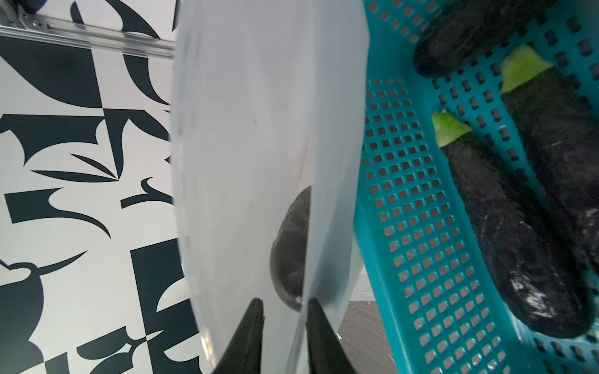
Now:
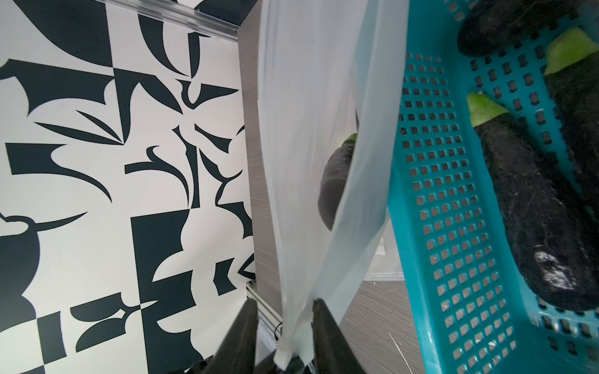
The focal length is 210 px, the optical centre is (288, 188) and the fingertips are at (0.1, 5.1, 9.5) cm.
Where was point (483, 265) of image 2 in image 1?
[465, 289]
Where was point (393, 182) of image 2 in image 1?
[358, 217]
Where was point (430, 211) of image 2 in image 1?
[401, 240]
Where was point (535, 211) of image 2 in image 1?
[505, 235]
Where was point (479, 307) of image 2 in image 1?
[464, 336]
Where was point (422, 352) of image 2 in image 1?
out of view
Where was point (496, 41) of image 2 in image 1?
[447, 65]
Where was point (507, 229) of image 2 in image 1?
[483, 252]
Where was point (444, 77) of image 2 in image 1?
[407, 97]
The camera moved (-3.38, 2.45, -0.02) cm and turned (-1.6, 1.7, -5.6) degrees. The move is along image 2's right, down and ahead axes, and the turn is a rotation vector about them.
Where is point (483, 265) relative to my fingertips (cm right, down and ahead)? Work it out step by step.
Same point in image 1: (465, 289)
Lens distortion: small
Without the rotation = (465, 289) rotated by (1.6, -1.7, 5.6) degrees = (442, 295)
Shift in x = 442 − 483 = -41 px
Pixels from centre = 442 − 288 = 154 px
Depth = (focal length × move right − pixels from centre × move ahead) ÷ shift = (210 × (-3.38) − 154 × (-0.02)) ÷ (-41) = (-709.8 − (-3.08)) ÷ (-41) = -706.72 ÷ (-41) = 17.2 cm
Right of the camera ≈ 16.0 cm
Down from the camera ≈ 5.9 cm
Offset = (right, down, depth) − fingertips = (16.0, 5.9, 17.2) − (0.1, 5.1, 9.5) = (15.9, 0.8, 7.7) cm
Between the fingers? no
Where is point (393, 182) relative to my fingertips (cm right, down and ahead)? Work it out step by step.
Same point in image 1: (358, 217)
Lens distortion: small
Without the rotation = (358, 217) rotated by (1.6, -1.7, 5.6) degrees = (348, 217)
Shift in x = 348 − 393 = -45 px
Pixels from centre = 348 − 288 = 60 px
Depth = (focal length × move right − pixels from centre × move ahead) ÷ shift = (210 × (-3.38) − 60 × (-0.02)) ÷ (-45) = (-709.8 − (-1.2)) ÷ (-45) = -708.6 ÷ (-45) = 15.7 cm
Right of the camera = (x − centre x) × depth ÷ focal length = (393 − 288) × 15.7 ÷ 210 = 7.8 cm
Down from the camera = (y − centre y) × depth ÷ focal length = (182 − 188) × 15.7 ÷ 210 = -0.4 cm
Offset = (right, down, depth) − fingertips = (7.8, -0.4, 15.7) − (0.1, 5.1, 9.5) = (7.7, -5.5, 6.2) cm
Between the fingers? no
